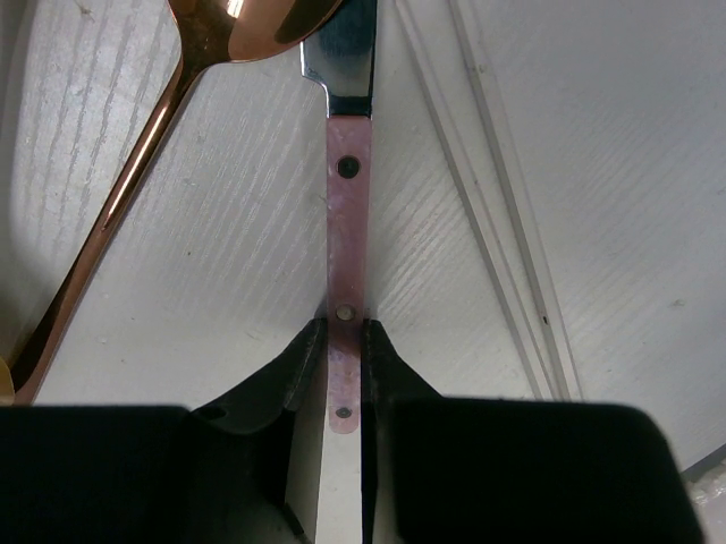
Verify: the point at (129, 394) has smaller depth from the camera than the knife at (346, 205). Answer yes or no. no
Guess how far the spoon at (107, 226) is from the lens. 0.122m
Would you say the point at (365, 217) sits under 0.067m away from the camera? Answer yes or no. no
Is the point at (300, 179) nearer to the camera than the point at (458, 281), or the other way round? the point at (300, 179)
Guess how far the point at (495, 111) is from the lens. 0.113m
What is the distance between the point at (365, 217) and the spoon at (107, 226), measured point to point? 0.072m
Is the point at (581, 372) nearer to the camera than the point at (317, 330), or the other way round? the point at (317, 330)
